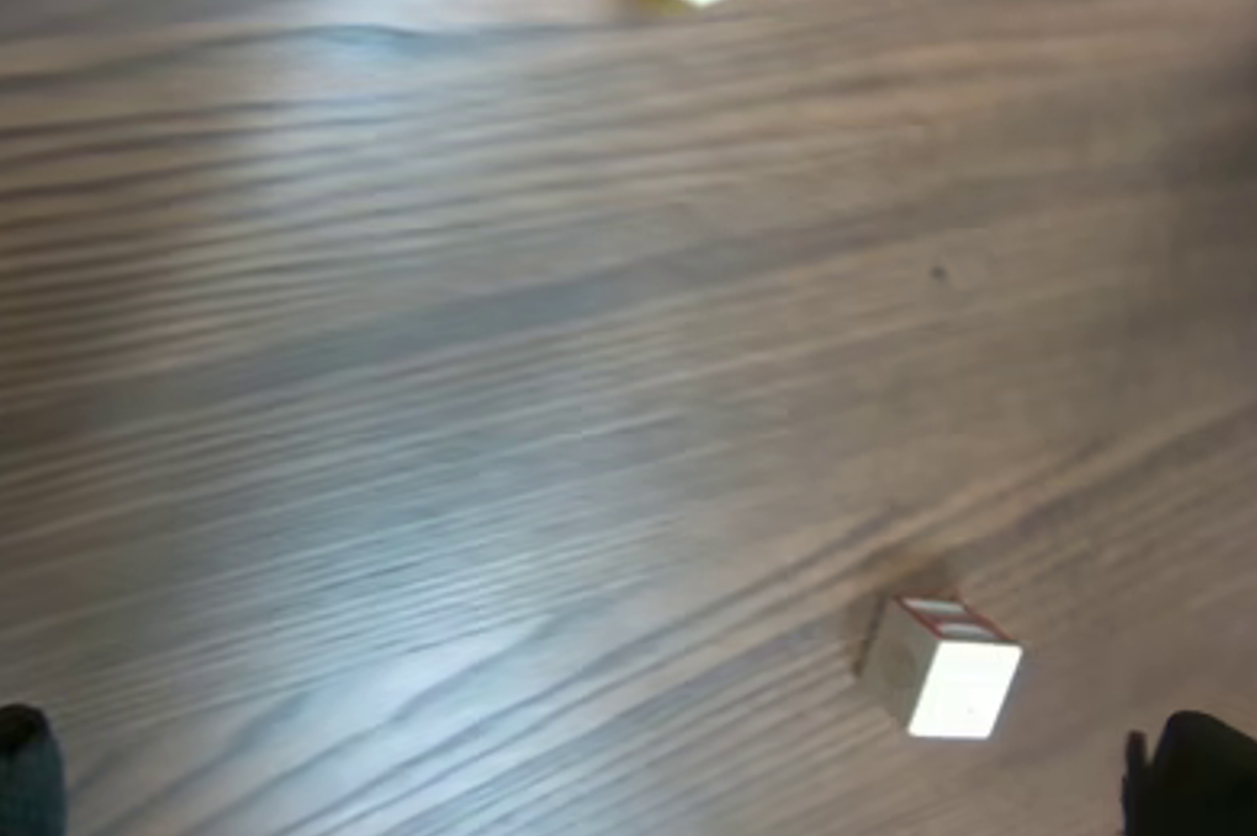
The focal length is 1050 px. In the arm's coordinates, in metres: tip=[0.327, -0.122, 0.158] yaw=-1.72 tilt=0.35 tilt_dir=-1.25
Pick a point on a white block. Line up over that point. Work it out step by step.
White block: pixel (943, 654)
Spot straight below the gripper: (366, 336)
Error right in the image: about 0.153 m
Error up in the image: about -0.096 m
Image right, in the arm's axes = (cos(yaw), sin(yaw)) = (cos(-1.72), sin(-1.72)) = (-0.149, -0.989)
Image up, in the arm's axes = (-sin(yaw), cos(yaw)) = (0.989, -0.149)
Move = error right * image right + error up * image up = 0.153 * (-0.149, -0.989) + (-0.096) * (0.989, -0.149) = (-0.118, -0.137) m
New position = tip + move = (0.327, -0.122) + (-0.118, -0.137) = (0.209, -0.259) m
Distance to move = sqrt((-0.118)^2 + (-0.137)^2) = 0.181 m
Lined up to begin with (within 0.02 m)? 0.181 >= 0.02, so no
